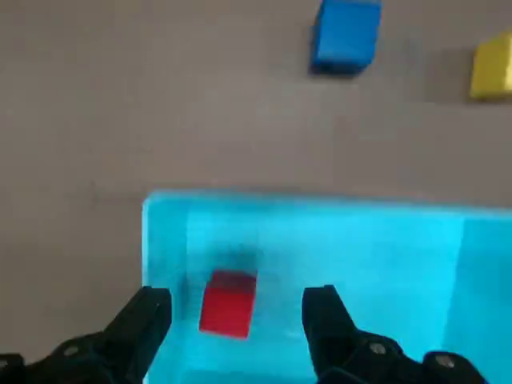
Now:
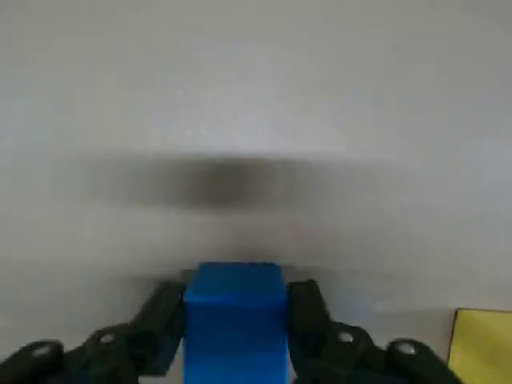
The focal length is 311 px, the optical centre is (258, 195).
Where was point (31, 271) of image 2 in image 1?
[208, 27]
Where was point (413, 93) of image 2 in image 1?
out of view
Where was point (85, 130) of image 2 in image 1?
out of view
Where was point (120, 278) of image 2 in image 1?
[262, 28]
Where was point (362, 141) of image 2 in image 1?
out of view
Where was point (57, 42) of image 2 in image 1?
out of view
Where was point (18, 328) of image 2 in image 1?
[201, 66]
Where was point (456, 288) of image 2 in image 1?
[479, 24]
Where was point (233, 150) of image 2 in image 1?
out of view
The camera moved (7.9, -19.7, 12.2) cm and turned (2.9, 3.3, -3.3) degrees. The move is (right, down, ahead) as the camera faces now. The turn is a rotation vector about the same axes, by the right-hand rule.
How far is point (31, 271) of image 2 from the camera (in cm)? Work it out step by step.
Match in image 1: (208, 27)
Lens distortion: small
Without the rotation = (208, 27) rotated by (-2.9, -3.3, 3.3) degrees = (200, 42)
Shift in y = 42 - 271 = -229 px
Pixels from centre = 42 - 195 = -153 px
Depth = (focal length * move down - pixels from centre * move ahead) / shift = (311 * (-19.7) - (-153) * 12.2) / (-229) = (-6126.7 - (-1866.6)) / (-229) = -4260.1 / (-229) = 18.6 cm
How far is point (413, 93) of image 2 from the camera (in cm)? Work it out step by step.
Match in image 1: out of view, so can't triangulate
Depth ≈ 17.9 cm
